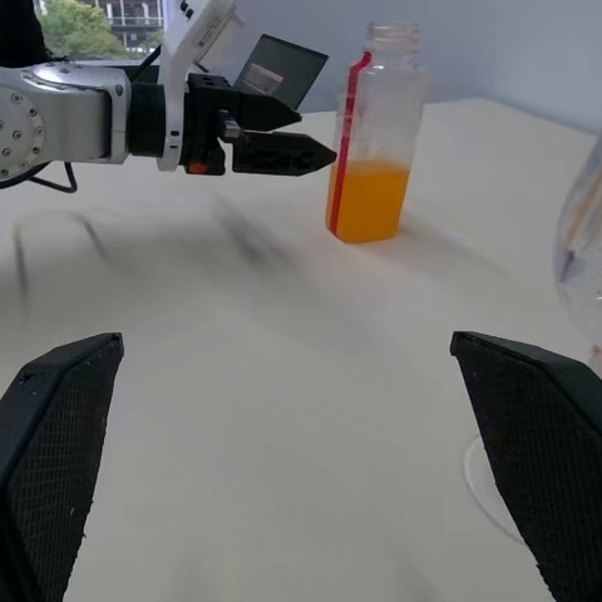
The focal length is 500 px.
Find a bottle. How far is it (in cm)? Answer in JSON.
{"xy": [388, 84], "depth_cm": 33.7}
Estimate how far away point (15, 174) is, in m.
0.32
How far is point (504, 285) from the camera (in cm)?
35.8
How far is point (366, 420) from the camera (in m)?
0.25
